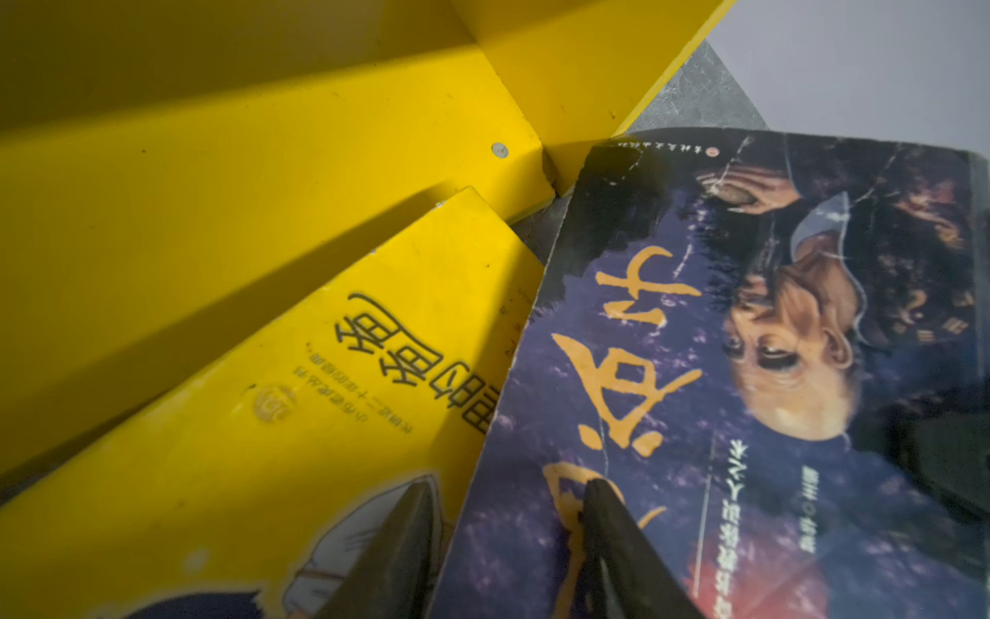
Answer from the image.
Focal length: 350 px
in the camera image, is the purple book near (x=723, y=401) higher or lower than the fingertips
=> higher
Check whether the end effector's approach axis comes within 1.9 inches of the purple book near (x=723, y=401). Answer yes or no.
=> no
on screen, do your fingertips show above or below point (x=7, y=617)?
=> above
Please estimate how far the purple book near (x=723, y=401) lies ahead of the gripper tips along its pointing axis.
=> 0.6 inches
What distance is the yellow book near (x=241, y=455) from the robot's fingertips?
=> 2.5 inches
